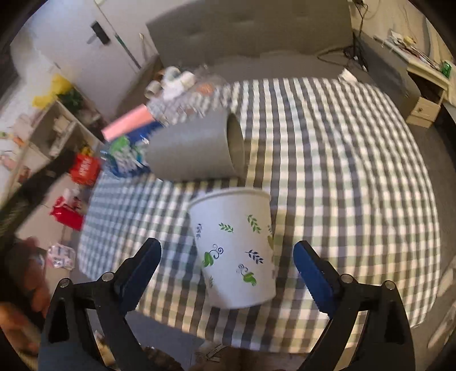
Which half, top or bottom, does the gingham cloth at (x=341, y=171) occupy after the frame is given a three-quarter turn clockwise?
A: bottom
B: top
B
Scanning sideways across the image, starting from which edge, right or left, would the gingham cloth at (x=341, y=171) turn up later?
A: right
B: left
B
